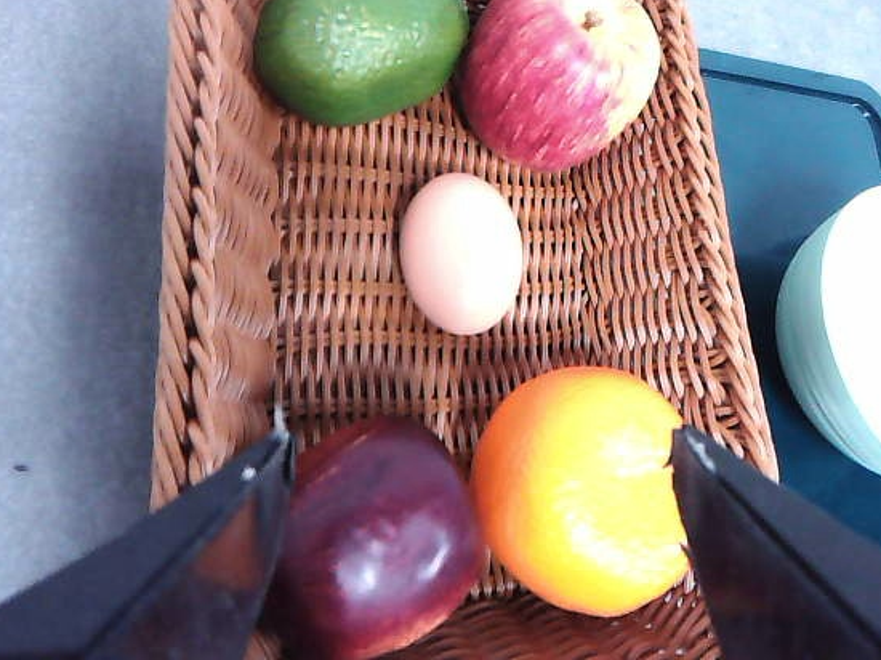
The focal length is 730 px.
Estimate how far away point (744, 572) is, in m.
0.098
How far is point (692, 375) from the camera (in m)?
0.274
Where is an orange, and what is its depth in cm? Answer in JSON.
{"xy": [577, 489], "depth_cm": 22.0}
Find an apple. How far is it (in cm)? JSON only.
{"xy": [561, 61], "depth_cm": 25.3}
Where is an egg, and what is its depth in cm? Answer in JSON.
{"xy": [462, 253], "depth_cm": 25.0}
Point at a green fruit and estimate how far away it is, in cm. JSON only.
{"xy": [361, 36], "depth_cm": 24.0}
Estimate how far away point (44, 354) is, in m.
0.233
